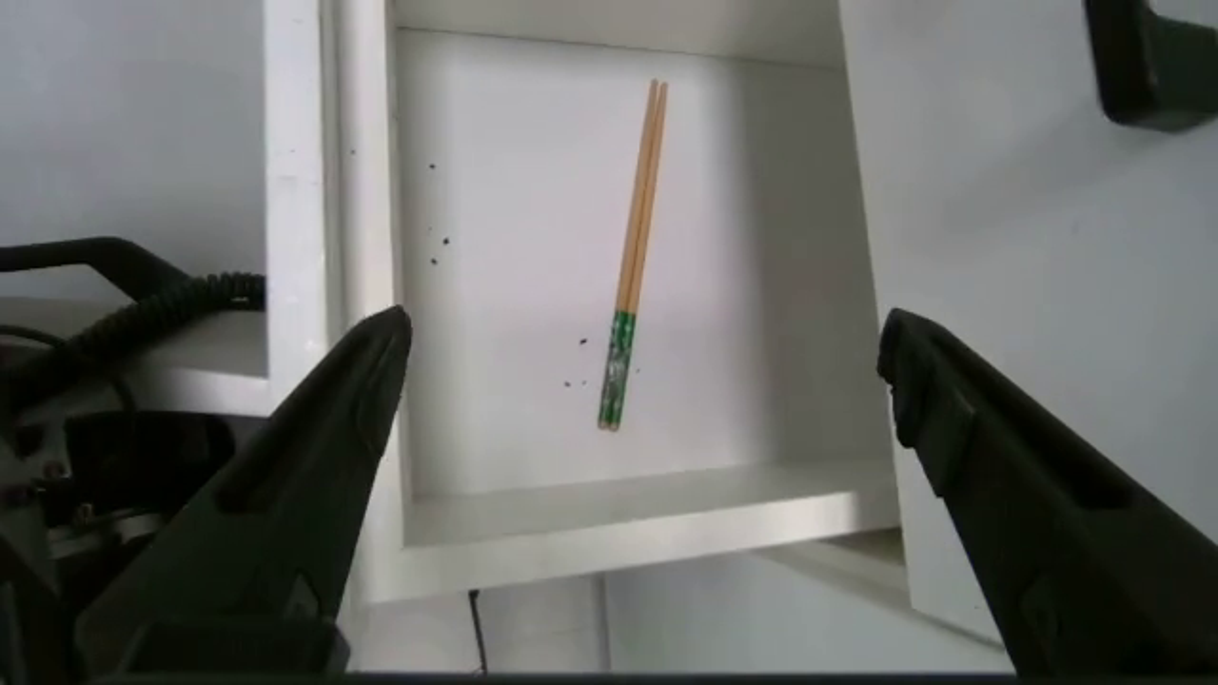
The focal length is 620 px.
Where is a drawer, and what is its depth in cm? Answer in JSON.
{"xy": [488, 92], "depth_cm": 38.4}
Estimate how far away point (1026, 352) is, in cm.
17.4
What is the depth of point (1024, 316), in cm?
17.4
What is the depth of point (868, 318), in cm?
41.7
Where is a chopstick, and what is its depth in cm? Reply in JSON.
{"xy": [657, 94], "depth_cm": 40.4}
